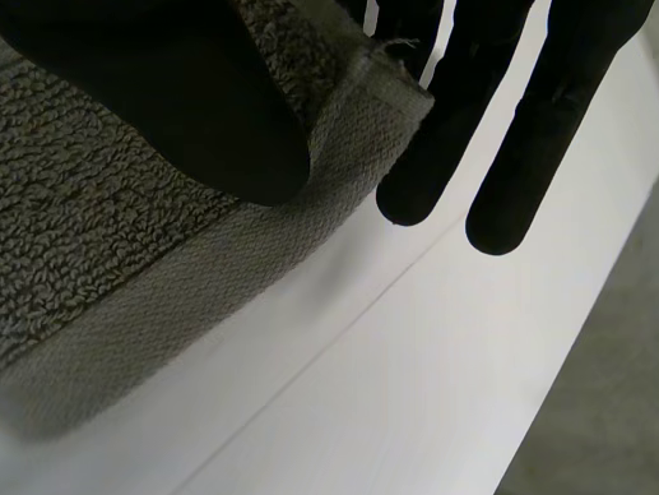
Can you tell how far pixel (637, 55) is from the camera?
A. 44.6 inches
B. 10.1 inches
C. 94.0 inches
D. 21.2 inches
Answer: D
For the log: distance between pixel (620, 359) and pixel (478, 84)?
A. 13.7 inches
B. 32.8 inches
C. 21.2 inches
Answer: B
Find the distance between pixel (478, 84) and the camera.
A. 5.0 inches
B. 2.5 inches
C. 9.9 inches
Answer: A
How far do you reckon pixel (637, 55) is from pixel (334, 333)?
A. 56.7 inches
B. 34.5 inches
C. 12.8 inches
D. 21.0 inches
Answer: D
